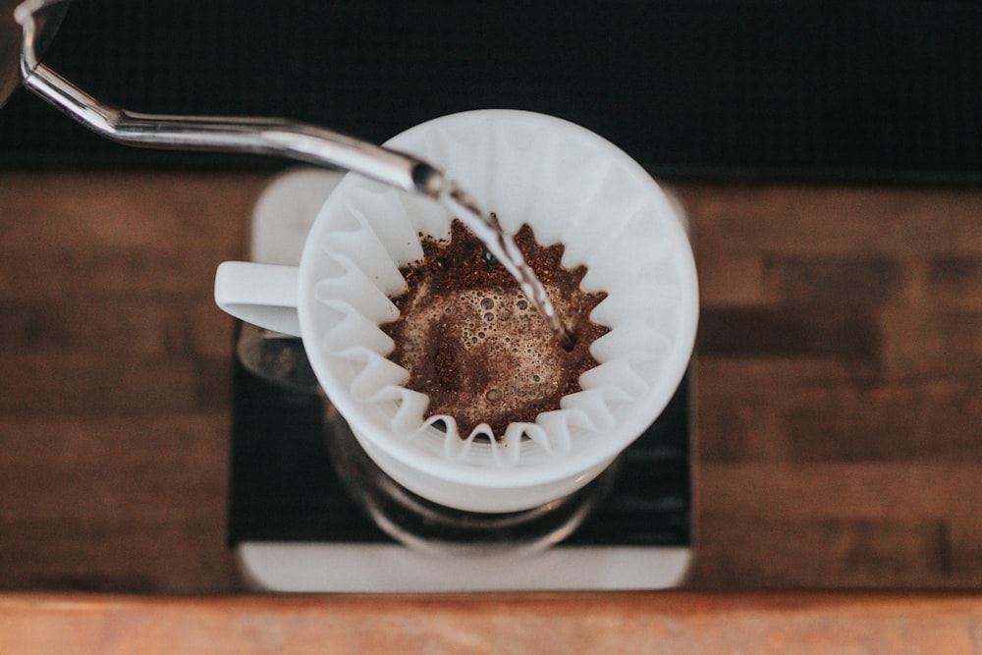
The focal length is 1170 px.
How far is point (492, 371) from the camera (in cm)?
35.3
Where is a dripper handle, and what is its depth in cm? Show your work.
Location: (259, 295)
Edge pixels: (215, 273), (299, 319)
Size in pixels = √((299 − 215)² + (319 − 273)²) = 96 px
Actual size ≈ 2.6 cm
Depth = focal length × actual size / size in pixels = 1170 × 2.6 / 96 = 31.7 cm
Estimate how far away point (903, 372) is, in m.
0.525
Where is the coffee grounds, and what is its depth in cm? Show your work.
Location: (489, 332)
Edge pixels: (397, 297), (587, 369)
Size in pixels = √((587 − 397)² + (369 − 297)²) = 203 px
Actual size ≈ 6.2 cm
Depth = focal length × actual size / size in pixels = 1170 × 6.2 / 203 = 35.7 cm
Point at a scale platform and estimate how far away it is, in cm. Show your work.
Location: (365, 558)
Edge pixels: (236, 420), (683, 573)
Size in pixels = √((683 − 236)² + (573 − 420)²) = 472 px
Actual size ≈ 17.5 cm
Depth = focal length × actual size / size in pixels = 1170 × 17.5 / 472 = 43.4 cm
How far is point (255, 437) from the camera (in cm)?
44.3
